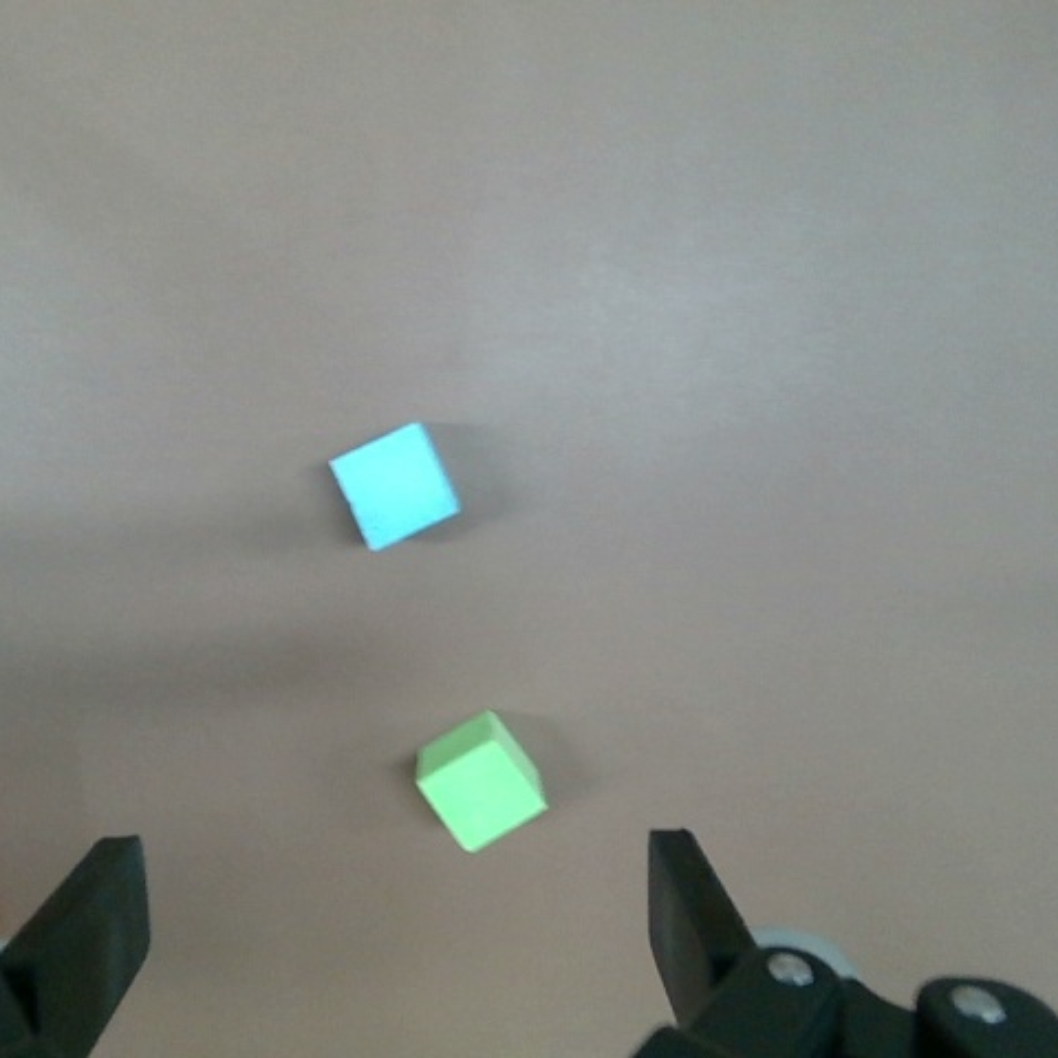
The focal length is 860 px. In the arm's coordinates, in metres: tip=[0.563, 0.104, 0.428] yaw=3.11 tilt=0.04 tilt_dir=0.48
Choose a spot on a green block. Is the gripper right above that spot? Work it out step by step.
Green block: at (479, 781)
Spot straight below the gripper: (458, 534)
Error right in the picture ≈ 0.014 m
Error up in the picture ≈ -0.153 m
Picture right, in the arm's axes = (cos(yaw), sin(yaw)) = (cos(3.11), sin(3.11)) = (-1.000, 0.032)
Picture up, in the arm's axes = (-sin(yaw), cos(yaw)) = (-0.032, -1.000)
Move = error right × picture right + error up × picture up = 0.014 × (-1.000, 0.032) + (-0.153) × (-0.032, -1.000) = (-0.009, 0.153) m
Target = tip + move = (0.563, 0.104) + (-0.009, 0.153) = (0.554, 0.257) m
Length of the move = √((-0.009)² + 0.153²) = 0.153 m
Lined up (within 0.02 m)? 0.153 ≥ 0.02, so no
